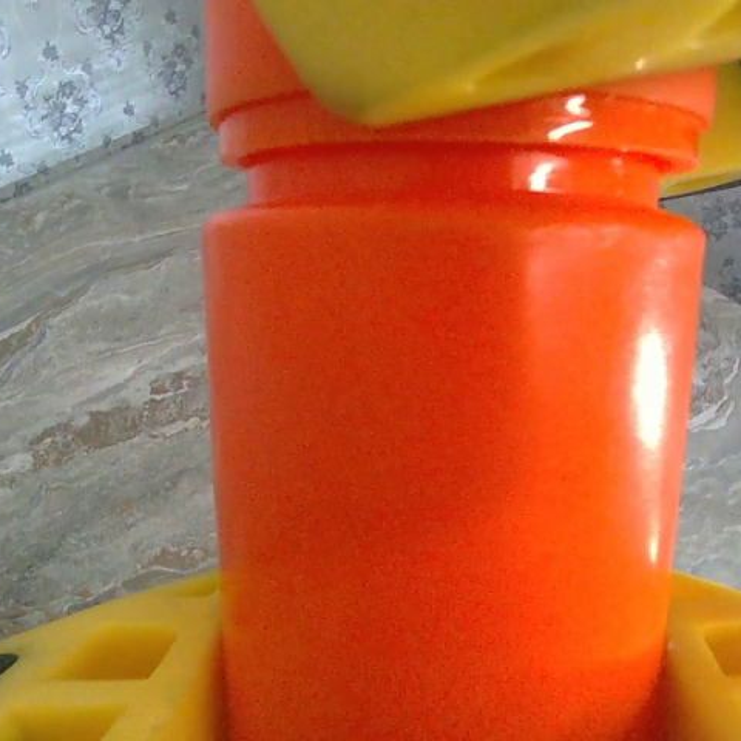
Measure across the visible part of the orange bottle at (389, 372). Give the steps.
Physical span ~ 4.7 cm
Opposite edges: (210, 370), (690, 376)
Apparent span = sqrt((690 - 210)**2 + (376 - 370)**2) = 480 px
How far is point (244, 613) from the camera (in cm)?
6.1
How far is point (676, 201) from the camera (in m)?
0.61
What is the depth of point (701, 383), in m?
0.49
